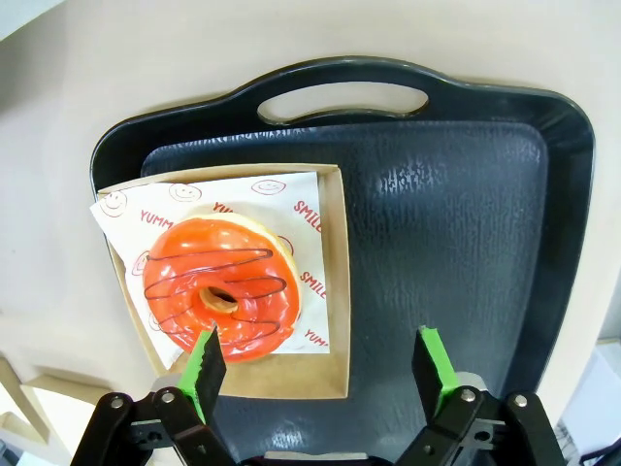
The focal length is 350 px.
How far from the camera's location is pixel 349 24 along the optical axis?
0.15m

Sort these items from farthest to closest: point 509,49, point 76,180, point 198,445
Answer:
point 76,180
point 509,49
point 198,445

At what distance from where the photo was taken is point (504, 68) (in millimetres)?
159

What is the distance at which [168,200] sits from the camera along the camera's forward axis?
0.540 feet

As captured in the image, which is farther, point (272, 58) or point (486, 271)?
point (486, 271)

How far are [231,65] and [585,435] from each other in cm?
201.6

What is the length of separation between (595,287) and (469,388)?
213 mm

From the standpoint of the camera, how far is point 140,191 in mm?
161

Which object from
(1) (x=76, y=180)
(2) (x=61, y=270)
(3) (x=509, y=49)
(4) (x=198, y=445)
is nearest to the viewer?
(4) (x=198, y=445)

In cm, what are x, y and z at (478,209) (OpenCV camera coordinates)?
(9.5, -1.9, 19.0)

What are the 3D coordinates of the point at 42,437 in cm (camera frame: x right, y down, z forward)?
(-36.9, 26.5, 31.7)

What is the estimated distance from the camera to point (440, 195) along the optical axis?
0.19m

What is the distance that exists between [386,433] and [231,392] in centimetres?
14.8

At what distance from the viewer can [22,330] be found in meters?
0.26

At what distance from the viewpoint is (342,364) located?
8.28 inches

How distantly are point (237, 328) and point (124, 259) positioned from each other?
75 millimetres

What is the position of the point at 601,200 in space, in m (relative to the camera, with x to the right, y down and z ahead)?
(0.198, -0.028, 0.186)

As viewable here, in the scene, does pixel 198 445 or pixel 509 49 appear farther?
pixel 509 49

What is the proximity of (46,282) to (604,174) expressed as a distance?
43.0 cm

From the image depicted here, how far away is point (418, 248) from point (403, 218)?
0.02m

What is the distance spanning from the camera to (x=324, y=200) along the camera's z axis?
0.17 m

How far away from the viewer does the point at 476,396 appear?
8.7cm

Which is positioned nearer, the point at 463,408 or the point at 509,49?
the point at 463,408
